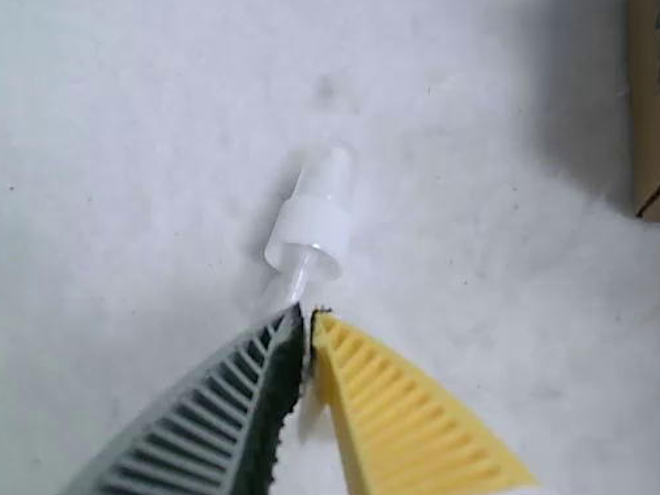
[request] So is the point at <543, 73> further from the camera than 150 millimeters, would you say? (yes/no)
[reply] yes
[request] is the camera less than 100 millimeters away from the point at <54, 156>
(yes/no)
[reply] no
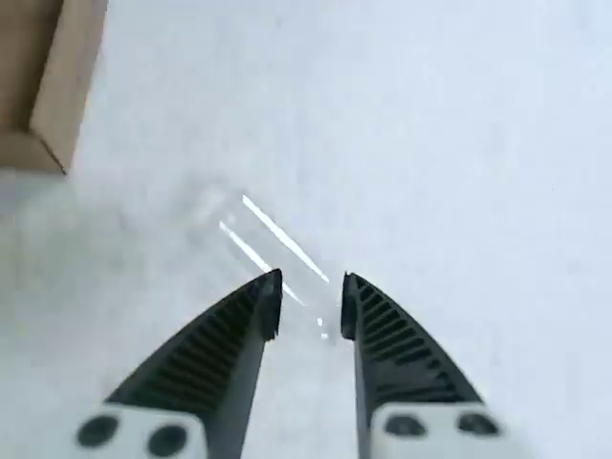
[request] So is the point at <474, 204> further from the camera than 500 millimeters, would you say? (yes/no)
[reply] no
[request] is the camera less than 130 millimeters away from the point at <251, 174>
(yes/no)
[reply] no
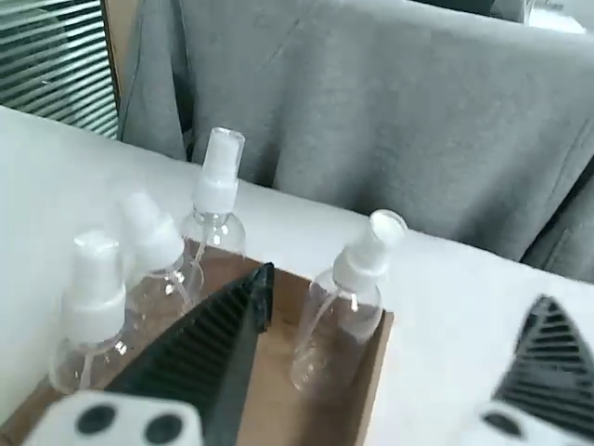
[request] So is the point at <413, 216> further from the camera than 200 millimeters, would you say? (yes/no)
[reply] yes
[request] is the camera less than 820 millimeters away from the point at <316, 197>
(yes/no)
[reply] yes
